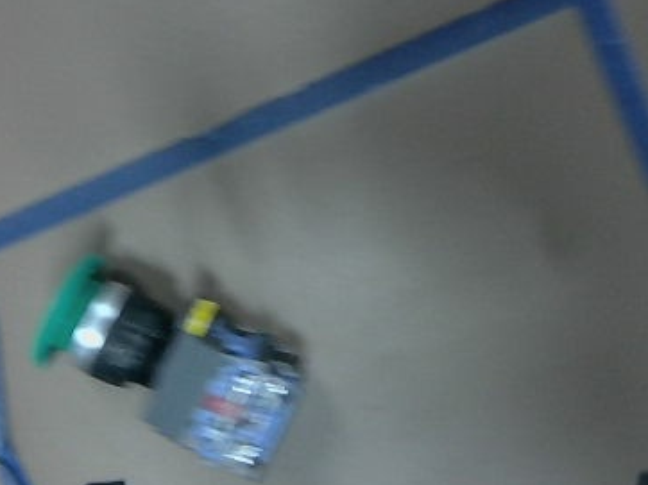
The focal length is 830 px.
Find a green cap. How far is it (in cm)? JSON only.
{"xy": [81, 285], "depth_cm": 24.7}
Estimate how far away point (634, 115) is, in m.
0.251
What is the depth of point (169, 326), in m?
0.249
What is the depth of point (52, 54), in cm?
26.9
